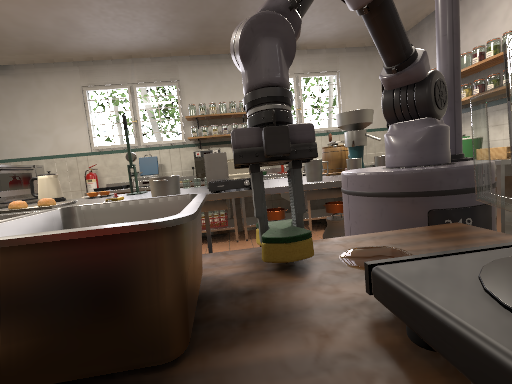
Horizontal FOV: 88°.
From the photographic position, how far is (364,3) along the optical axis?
0.516 metres

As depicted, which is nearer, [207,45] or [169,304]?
[169,304]

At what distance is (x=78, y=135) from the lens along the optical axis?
12.782 ft

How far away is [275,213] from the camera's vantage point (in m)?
3.778

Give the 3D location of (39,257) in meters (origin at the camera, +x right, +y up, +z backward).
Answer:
(-0.124, -0.038, -0.152)

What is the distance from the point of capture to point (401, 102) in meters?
0.626

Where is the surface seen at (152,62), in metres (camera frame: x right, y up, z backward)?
(-1.530, 1.914, -3.920)

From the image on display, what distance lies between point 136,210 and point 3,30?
4.107 meters

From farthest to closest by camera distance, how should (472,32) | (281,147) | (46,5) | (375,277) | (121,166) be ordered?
(121,166) → (472,32) → (46,5) → (281,147) → (375,277)

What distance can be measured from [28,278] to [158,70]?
4.415 m

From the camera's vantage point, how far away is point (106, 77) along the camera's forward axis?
12.698ft

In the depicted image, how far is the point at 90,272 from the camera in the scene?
0.158m

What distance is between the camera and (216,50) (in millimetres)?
3884

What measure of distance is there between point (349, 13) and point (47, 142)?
14.640ft

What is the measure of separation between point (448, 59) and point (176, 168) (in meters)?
3.807

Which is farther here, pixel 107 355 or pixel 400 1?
pixel 400 1

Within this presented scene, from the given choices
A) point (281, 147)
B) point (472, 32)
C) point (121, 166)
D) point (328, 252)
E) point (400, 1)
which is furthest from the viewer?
point (121, 166)

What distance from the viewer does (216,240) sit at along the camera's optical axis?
12.638 feet

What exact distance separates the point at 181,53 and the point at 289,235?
4269 millimetres

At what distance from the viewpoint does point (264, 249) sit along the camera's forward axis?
1.043ft

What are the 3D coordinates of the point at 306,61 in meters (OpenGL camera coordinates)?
(0.792, 2.046, -4.157)

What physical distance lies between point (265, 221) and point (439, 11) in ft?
2.518

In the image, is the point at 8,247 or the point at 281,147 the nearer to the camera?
the point at 8,247
